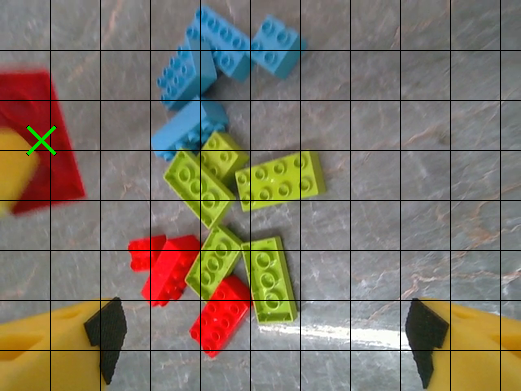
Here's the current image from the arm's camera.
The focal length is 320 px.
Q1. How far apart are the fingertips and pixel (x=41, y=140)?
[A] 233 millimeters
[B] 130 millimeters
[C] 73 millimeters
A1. B

